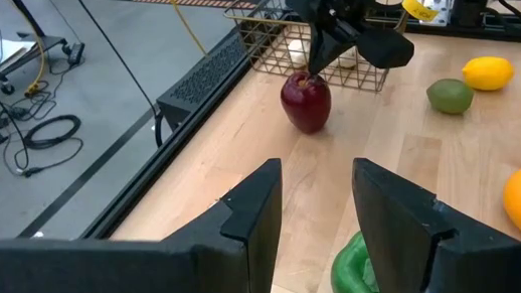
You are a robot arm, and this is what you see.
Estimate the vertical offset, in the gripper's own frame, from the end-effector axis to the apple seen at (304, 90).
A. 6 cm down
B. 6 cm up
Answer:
A. 6 cm down
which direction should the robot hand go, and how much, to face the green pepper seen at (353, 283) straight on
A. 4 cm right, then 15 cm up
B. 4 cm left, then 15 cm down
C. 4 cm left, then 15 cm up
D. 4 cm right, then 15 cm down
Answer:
D. 4 cm right, then 15 cm down
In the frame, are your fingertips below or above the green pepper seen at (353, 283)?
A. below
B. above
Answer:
B. above
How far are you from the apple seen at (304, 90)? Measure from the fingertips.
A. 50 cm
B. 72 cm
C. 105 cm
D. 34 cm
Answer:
D. 34 cm
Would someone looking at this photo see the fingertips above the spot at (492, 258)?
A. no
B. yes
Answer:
B. yes
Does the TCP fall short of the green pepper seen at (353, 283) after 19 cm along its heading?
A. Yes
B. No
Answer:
B. No
